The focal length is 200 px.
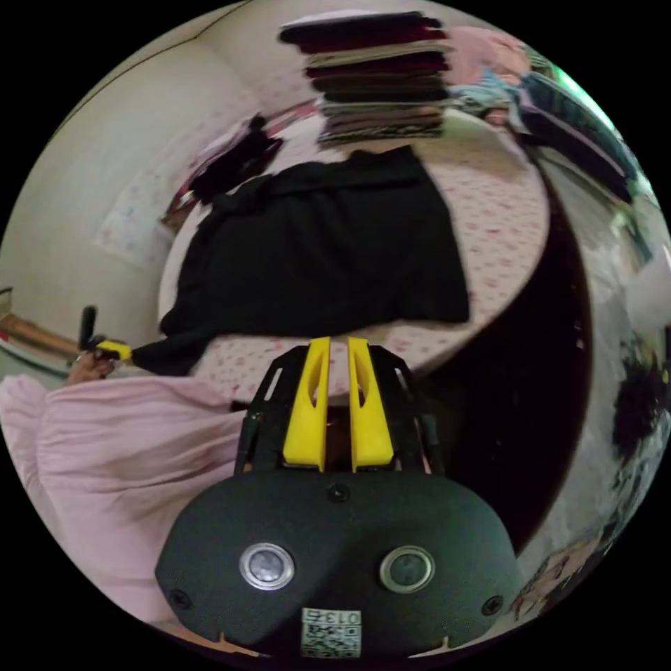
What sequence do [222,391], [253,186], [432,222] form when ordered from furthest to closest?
[253,186] → [222,391] → [432,222]

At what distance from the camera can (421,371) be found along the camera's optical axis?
0.877 feet

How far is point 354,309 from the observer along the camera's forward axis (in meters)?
0.320

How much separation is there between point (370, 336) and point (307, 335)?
0.109 meters

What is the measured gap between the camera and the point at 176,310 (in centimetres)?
50.1

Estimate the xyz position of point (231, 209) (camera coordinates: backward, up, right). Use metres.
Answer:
(-0.569, 0.456, -0.375)

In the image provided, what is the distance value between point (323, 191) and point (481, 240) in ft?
1.274

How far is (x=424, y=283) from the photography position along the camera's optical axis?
29.0 cm

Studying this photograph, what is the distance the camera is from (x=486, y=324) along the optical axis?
0.247 m

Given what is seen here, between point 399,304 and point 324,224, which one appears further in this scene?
point 324,224

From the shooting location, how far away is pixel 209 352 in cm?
43.6

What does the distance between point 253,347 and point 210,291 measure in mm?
256

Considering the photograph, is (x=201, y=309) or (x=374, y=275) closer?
(x=374, y=275)

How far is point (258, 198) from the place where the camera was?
505mm

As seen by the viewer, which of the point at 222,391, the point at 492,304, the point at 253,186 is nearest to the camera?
the point at 492,304

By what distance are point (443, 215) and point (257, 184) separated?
0.572m

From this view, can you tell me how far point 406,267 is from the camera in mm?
309

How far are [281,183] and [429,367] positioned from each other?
65.1 centimetres

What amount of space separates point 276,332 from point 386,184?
0.417 meters

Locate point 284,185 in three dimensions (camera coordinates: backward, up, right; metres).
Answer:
(-0.492, 0.459, -0.155)

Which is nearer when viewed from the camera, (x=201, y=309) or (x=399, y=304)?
(x=399, y=304)

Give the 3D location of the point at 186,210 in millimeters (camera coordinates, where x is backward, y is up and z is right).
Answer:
(-1605, 1441, -1709)

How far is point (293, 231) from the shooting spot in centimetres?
42.6
